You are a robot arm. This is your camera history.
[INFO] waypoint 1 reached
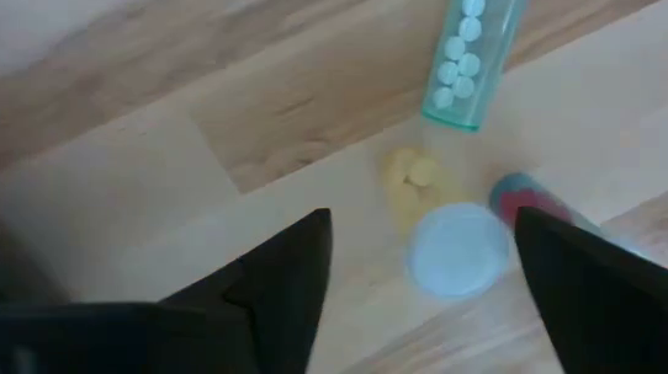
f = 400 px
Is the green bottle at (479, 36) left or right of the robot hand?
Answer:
Right.
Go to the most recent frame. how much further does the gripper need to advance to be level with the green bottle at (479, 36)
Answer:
42 millimeters.
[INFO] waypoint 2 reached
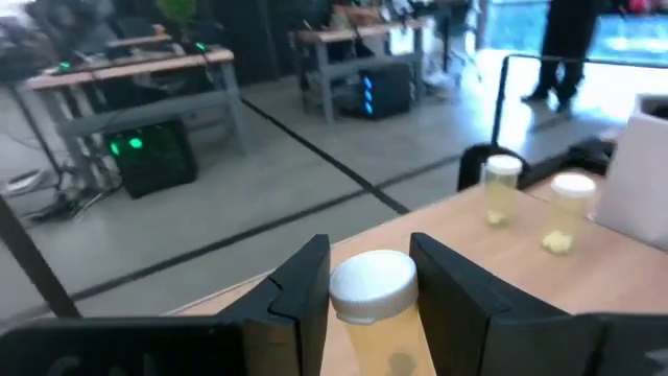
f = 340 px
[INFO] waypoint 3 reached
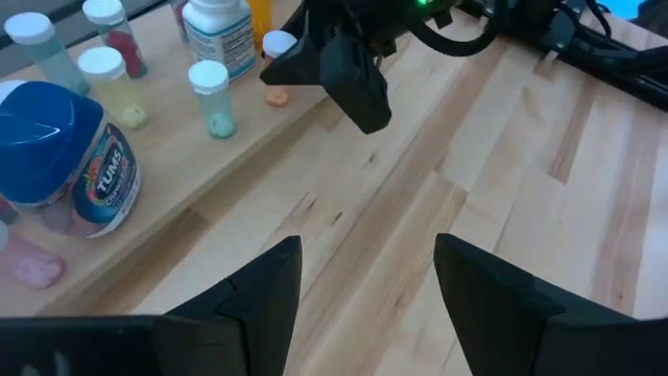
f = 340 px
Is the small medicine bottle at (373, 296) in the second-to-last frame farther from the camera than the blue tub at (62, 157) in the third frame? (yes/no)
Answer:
No.
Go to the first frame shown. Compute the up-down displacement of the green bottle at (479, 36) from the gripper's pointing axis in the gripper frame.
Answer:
48 millimeters up.
